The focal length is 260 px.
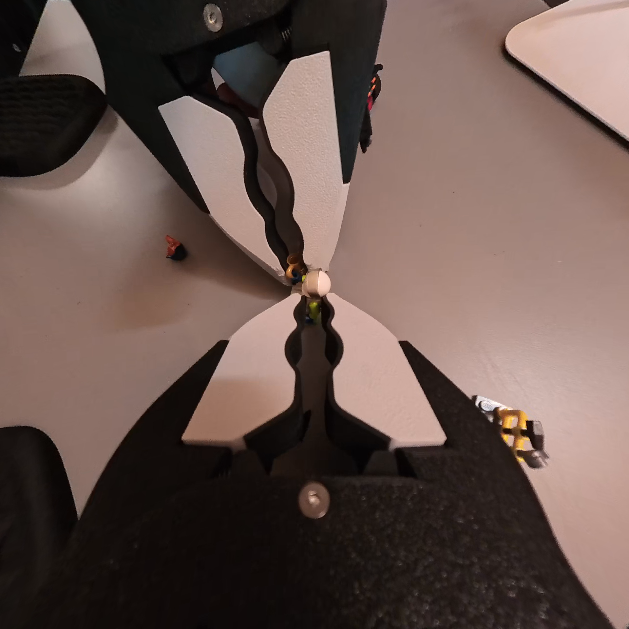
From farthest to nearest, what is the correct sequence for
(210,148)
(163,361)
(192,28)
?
(163,361), (210,148), (192,28)

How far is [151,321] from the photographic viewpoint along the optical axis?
0.18 meters

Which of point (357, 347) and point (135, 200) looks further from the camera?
point (135, 200)

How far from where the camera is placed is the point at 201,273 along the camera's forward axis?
0.608 feet

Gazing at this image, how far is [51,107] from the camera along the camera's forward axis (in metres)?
0.26

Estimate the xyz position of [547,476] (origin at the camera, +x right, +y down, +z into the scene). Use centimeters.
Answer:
(10.4, 7.2, 11.8)

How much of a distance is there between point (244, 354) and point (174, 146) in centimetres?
8.9

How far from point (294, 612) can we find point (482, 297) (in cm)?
15.7

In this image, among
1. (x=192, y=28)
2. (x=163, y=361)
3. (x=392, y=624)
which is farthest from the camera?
(x=163, y=361)

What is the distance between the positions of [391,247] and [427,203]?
0.04 m

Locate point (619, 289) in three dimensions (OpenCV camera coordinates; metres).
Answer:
(0.161, -0.013, 0.139)

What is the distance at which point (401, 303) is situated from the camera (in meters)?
0.15

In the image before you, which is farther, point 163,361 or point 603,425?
point 163,361

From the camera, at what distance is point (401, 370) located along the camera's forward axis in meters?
0.08

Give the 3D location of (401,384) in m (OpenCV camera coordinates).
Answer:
(0.026, 0.021, 0.079)

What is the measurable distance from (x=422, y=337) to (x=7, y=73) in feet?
3.62

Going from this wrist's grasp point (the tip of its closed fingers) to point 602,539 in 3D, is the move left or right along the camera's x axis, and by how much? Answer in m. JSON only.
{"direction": "right", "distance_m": 0.118}

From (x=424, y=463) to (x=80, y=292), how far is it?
246mm

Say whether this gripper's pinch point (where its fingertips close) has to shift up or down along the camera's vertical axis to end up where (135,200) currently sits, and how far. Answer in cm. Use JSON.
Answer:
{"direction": "up", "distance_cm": 8.7}

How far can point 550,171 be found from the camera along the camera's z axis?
0.556 ft

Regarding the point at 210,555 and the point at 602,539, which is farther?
the point at 602,539

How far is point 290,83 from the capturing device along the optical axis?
9.0 cm

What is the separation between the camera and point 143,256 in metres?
0.20

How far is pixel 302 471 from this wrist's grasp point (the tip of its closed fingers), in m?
0.09

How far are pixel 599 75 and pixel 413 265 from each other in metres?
0.20

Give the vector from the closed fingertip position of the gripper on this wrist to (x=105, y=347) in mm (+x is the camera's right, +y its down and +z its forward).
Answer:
(-139, 30, 32)

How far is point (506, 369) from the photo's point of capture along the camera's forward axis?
5.30 inches
